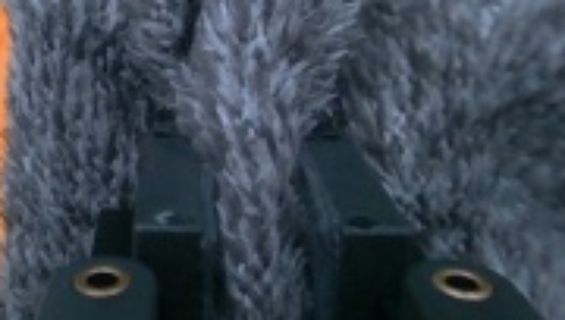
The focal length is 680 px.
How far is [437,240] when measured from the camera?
9.6 centimetres

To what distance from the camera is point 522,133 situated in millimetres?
95

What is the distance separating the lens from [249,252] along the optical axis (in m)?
0.078

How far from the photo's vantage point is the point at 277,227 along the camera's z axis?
3.15 inches

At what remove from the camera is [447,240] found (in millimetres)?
97

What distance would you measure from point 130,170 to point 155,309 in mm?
28

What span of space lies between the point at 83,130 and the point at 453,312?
47 millimetres

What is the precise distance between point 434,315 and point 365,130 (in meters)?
0.033

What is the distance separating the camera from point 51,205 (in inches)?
3.26

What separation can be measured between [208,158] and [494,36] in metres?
0.041

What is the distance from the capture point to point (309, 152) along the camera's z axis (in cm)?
8.5

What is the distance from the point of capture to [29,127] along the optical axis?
3.24 inches

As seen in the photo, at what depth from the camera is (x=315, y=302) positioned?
0.080 metres

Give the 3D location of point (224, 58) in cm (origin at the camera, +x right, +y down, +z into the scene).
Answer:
(-0.7, -1.2, 8.3)

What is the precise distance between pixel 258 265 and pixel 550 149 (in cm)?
4.4

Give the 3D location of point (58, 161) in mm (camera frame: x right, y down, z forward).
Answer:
(-28, 0, 83)

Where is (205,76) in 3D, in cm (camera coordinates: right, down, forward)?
(-1.0, -1.0, 8.4)

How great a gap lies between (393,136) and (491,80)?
0.046 feet
